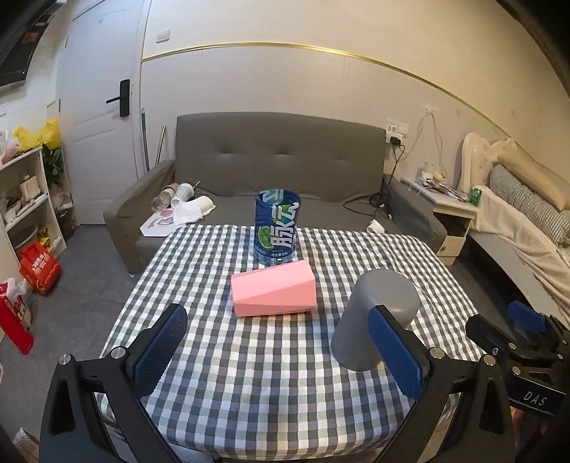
Q: How far is the spot at pixel (x=202, y=145) from me, looking through this camera?
Options: 505 millimetres | 2181 millimetres | 1049 millimetres
A: 1049 millimetres
Q: What's the camera depth reading for the spot at pixel (x=397, y=163)?
Options: 2049 millimetres | 1250 millimetres | 3357 millimetres
A: 1250 millimetres
Q: The spot at pixel (x=169, y=266) from the spot at pixel (x=210, y=399), distance?
Options: 233 millimetres | 163 millimetres | 333 millimetres
A: 233 millimetres
Q: What distance separates the spot at pixel (x=397, y=163) from the spot at pixel (x=193, y=171)?
Options: 1241 millimetres | 619 millimetres | 2488 millimetres | 4989 millimetres
A: 1241 millimetres
Q: From this vantage point, how far off is the spot at pixel (x=210, y=399)?
Options: 334 millimetres | 701 millimetres | 159 millimetres | 1472 millimetres
A: 159 millimetres
Q: Judge whether the spot at pixel (x=169, y=266) lies more than 100 millimetres away from the camera.
Options: No | Yes
A: Yes
Q: If you measured straight from the spot at pixel (x=202, y=145) to the spot at pixel (x=278, y=54) with a ruler, what would you get?
Options: 1763 millimetres | 411 millimetres | 668 millimetres | 1085 millimetres
A: 668 millimetres
Q: depth from camera for the spot at pixel (x=274, y=107)
Options: 264 millimetres | 533 millimetres | 1074 millimetres
A: 1074 millimetres
